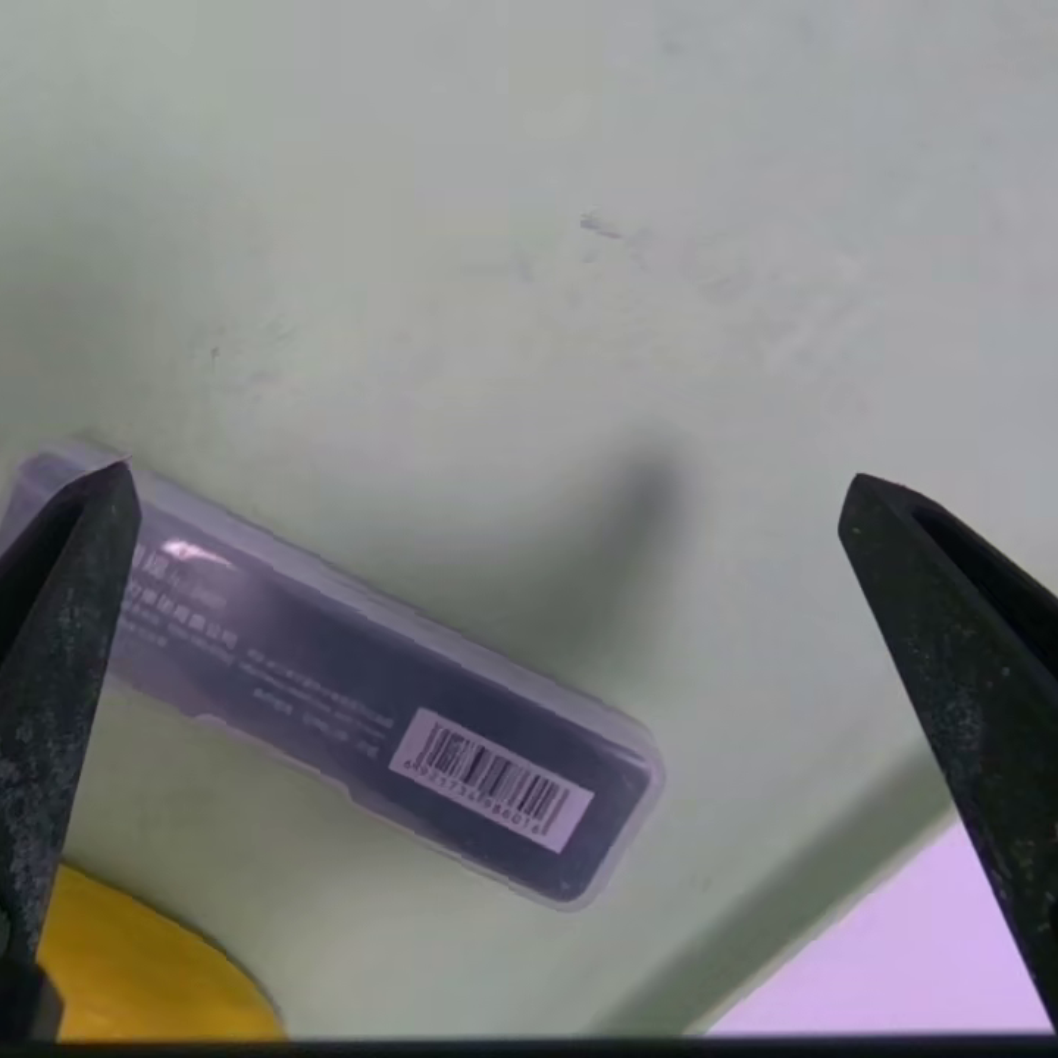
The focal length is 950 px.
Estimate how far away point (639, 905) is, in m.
0.183
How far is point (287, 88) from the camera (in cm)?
16.0
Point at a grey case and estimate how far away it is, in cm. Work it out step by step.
Position in the image: (340, 692)
Opposite edges: (323, 774), (408, 608)
Size in the image = √((408 - 323)² + (774 - 608)²) = 186 px
True size ≈ 3.3 cm
Depth = focal length · true size / size in the image = 950 · 3.3 / 186 = 16.9 cm
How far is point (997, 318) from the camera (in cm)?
15.7
